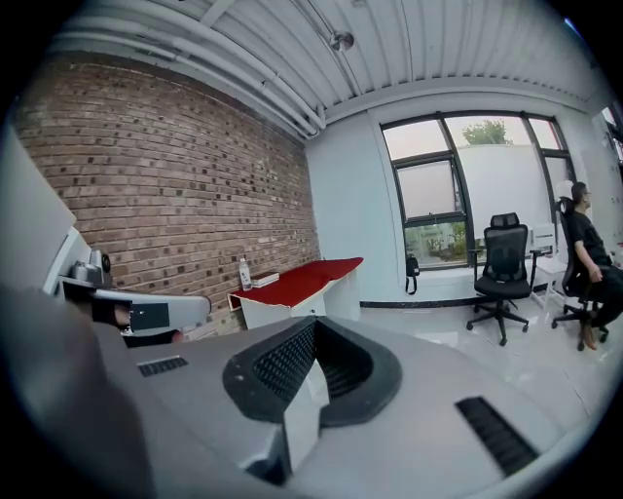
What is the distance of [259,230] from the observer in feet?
4.112

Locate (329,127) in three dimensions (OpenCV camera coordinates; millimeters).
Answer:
(192, -1809, 1876)

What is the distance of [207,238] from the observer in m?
0.855

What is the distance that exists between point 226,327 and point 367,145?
8.064 feet

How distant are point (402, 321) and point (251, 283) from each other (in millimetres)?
1605

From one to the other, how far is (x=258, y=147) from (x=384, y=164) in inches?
57.99

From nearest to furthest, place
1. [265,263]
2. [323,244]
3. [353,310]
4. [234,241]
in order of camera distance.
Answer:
[234,241] → [265,263] → [353,310] → [323,244]

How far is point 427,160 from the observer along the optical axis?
1.546 metres

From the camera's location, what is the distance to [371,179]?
1.715 metres

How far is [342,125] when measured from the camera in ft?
5.861

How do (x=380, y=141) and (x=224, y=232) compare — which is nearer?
(x=224, y=232)

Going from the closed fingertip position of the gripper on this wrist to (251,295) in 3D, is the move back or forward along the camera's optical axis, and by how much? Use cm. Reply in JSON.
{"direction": "forward", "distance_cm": 73.6}

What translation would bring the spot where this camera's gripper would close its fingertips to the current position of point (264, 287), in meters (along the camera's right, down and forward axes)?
(-0.364, 0.242, 0.876)

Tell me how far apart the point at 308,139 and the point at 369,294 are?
8.294 ft

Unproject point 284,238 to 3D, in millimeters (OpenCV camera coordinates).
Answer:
(-340, -83, 1532)

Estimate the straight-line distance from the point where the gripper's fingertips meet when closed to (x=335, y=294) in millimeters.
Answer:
1455

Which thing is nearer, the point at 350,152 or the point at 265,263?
the point at 265,263

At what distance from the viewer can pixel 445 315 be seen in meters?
1.249

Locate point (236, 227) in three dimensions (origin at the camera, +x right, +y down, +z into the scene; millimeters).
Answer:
(-627, -144, 1053)

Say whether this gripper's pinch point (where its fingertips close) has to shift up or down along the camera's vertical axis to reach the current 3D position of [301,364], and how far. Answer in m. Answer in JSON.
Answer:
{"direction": "down", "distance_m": 0.021}

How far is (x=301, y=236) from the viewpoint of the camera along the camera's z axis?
5.884ft

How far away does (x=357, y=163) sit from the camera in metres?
1.766

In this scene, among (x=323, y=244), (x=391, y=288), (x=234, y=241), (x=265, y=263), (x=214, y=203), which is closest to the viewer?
(x=214, y=203)

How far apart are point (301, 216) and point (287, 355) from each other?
5.997 ft

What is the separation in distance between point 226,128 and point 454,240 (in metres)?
2.843

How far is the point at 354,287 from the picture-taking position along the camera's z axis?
165.2cm

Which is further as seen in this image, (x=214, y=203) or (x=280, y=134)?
(x=280, y=134)
